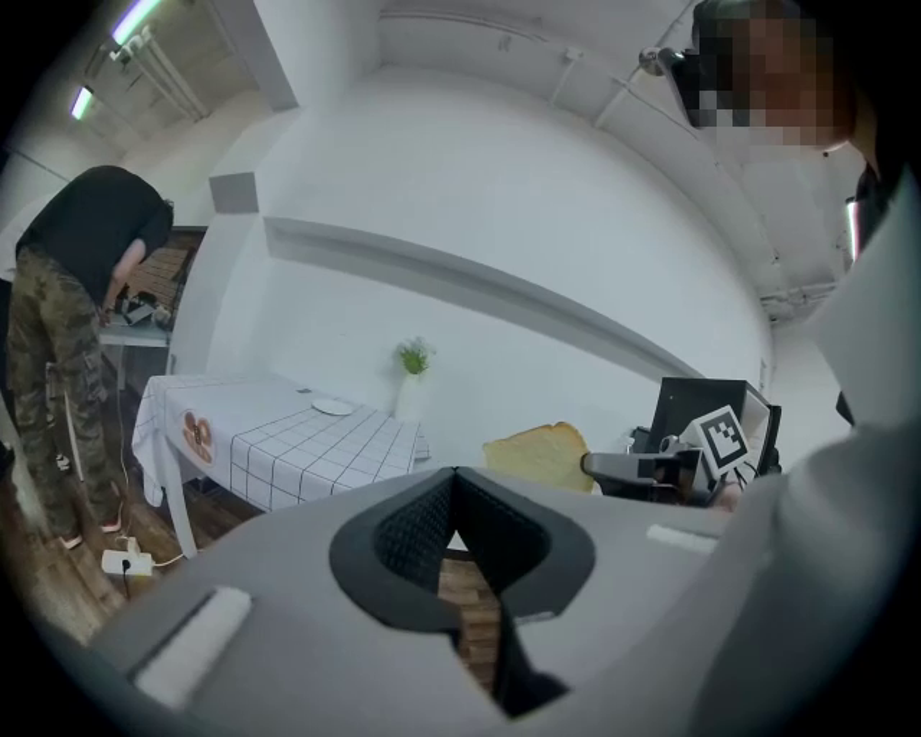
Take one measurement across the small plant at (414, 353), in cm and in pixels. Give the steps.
Actual span ≈ 13.9 cm
Endpoints: (404, 343), (428, 367)
Apparent span = sqrt((428 - 404)^2 + (367 - 343)^2) = 34 px
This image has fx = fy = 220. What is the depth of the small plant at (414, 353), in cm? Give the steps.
Distance from the camera = focal length * actual span / apparent span = 220 * 13.9 / 34 = 89.9 cm
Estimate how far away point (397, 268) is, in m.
0.946
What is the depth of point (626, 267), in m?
0.927
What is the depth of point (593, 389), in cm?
107.2
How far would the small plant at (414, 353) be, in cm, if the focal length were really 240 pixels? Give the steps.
Distance from the camera = focal length * actual span / apparent span = 240 * 13.9 / 34 = 98.1 cm
